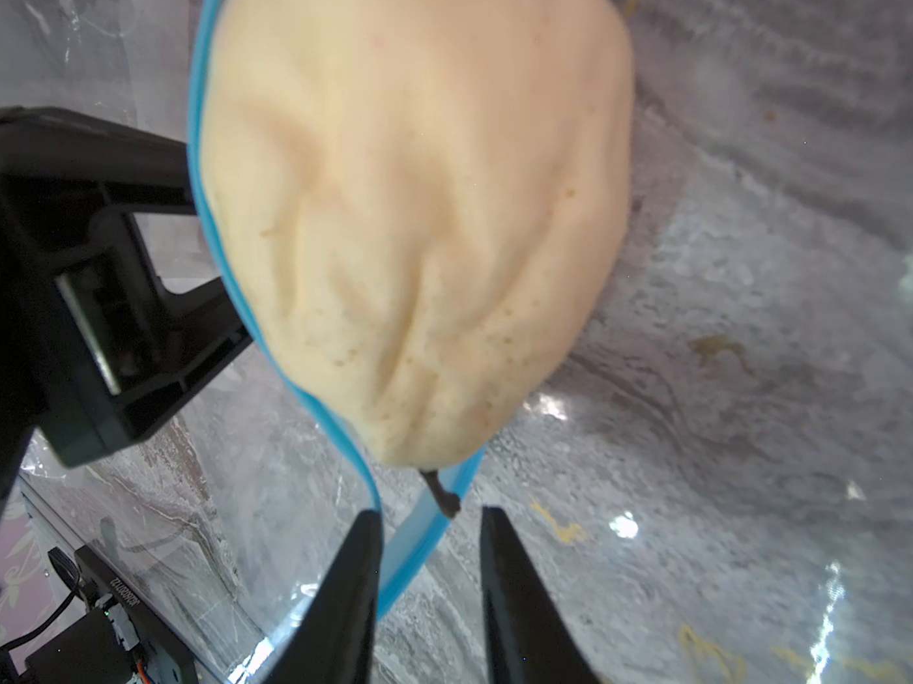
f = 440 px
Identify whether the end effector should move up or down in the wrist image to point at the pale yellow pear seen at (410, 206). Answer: up
